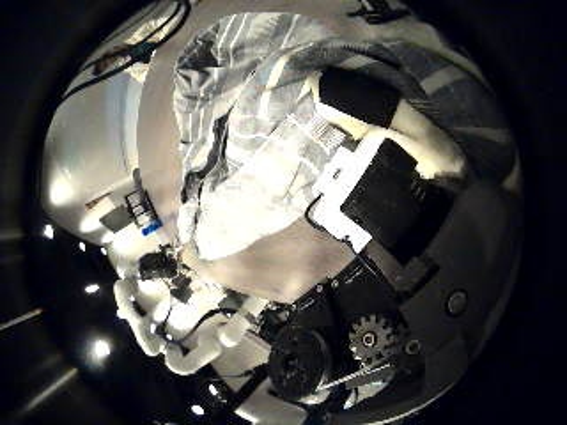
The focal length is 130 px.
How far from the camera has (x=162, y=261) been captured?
14.18 inches

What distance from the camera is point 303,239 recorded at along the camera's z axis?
210 mm

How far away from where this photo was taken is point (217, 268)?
55.6 centimetres

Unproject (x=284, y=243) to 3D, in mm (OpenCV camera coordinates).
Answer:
(10, 62, 238)

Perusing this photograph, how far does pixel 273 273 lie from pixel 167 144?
20.18 inches

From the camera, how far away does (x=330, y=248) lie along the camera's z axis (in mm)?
191

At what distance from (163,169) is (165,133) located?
0.174 meters

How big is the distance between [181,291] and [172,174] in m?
0.425

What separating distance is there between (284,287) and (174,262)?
0.412 meters

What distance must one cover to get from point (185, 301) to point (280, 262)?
432mm

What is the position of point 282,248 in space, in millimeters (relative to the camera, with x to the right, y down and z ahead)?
(7, 75, 247)

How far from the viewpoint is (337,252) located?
0.187 meters

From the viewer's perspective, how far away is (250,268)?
1.179 ft

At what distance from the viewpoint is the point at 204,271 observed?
0.774 m

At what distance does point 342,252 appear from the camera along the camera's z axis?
182mm

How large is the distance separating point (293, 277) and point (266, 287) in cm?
14.9

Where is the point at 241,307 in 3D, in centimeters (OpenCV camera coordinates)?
(-18.6, 49.5, 56.5)

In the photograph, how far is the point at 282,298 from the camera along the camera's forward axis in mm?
356
